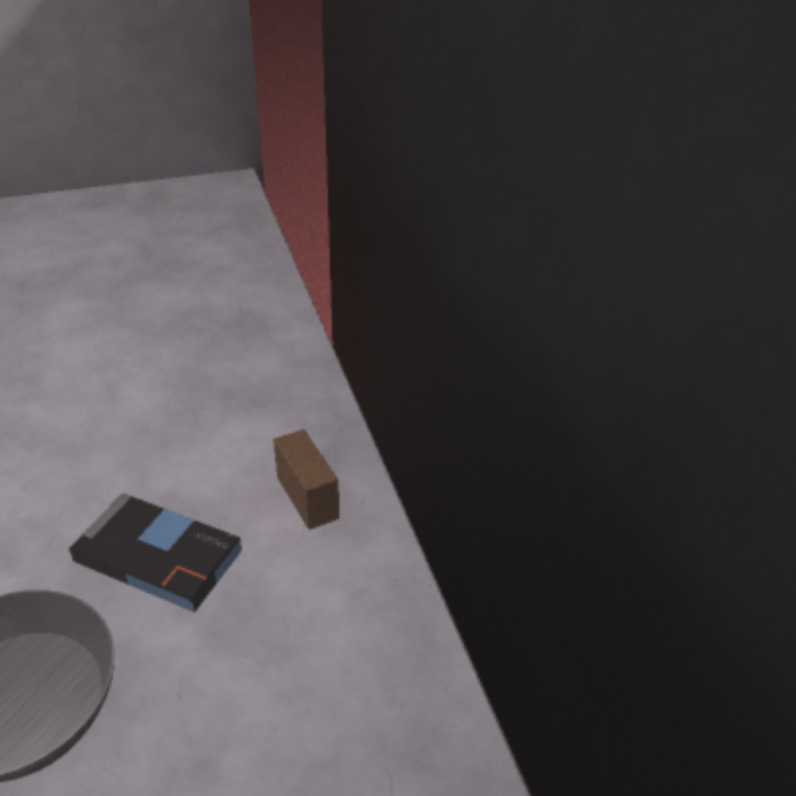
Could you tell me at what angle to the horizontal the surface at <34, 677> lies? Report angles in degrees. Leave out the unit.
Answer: 0
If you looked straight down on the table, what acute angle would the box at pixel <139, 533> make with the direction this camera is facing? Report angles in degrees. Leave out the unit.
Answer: 68
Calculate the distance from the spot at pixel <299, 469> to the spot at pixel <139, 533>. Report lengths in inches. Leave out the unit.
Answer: 4.5
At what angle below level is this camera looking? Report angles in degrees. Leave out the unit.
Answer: 39
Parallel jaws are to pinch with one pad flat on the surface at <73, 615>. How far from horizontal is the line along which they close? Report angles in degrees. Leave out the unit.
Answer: 22
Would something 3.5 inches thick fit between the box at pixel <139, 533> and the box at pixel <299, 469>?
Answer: No
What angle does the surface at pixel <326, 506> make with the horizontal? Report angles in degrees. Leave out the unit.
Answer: 90
